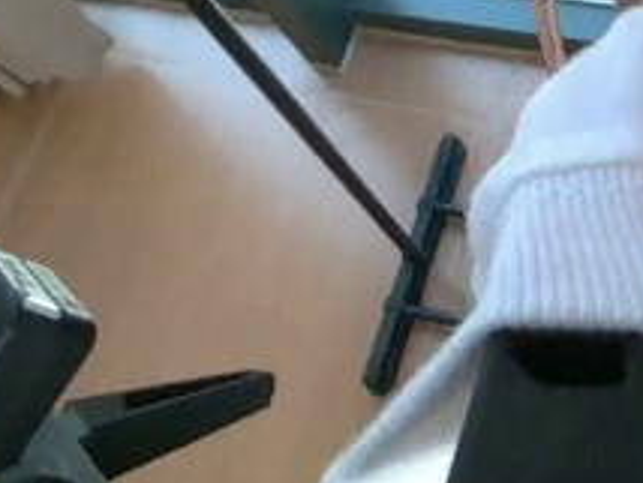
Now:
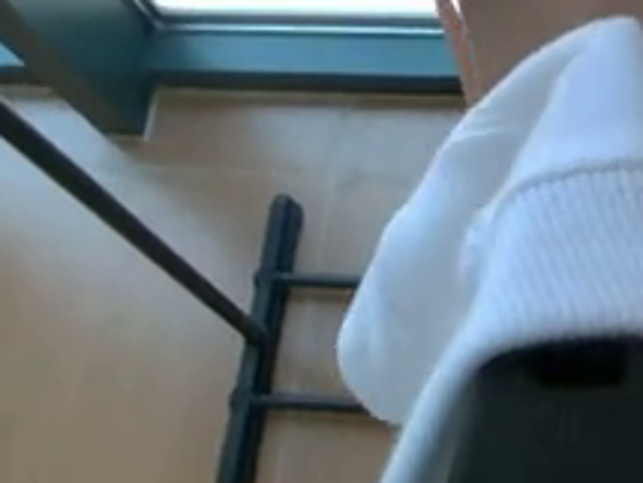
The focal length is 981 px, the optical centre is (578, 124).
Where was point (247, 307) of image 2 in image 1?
[409, 228]
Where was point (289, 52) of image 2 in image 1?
[474, 6]
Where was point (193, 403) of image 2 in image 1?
[355, 304]
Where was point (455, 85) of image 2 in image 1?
hidden
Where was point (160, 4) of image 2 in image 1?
out of view
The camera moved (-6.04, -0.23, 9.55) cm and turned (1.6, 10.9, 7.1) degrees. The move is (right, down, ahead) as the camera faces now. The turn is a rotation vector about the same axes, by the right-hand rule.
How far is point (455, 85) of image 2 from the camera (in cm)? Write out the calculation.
Same point in image 1: hidden, so can't triangulate
Depth: about 145.1 cm
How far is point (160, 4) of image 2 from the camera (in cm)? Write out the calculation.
Same point in image 1: out of view, so can't triangulate
Depth: about 148.6 cm
